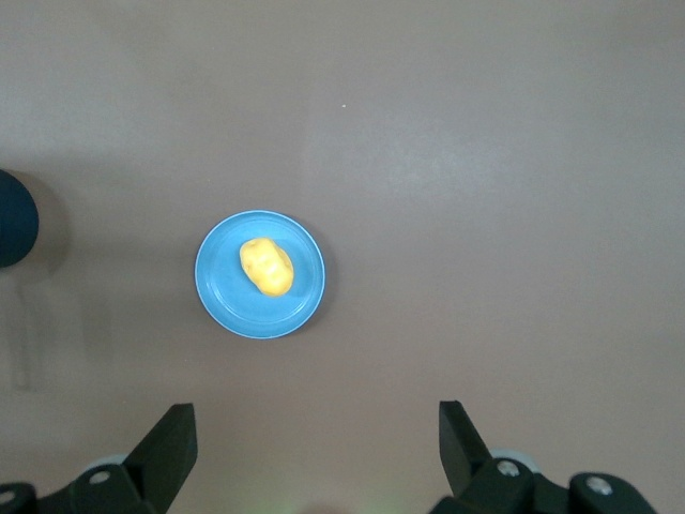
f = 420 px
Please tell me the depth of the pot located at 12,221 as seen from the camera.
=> 22.8 inches.
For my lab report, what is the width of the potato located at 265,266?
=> 2.6 inches.
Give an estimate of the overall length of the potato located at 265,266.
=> 3.7 inches.
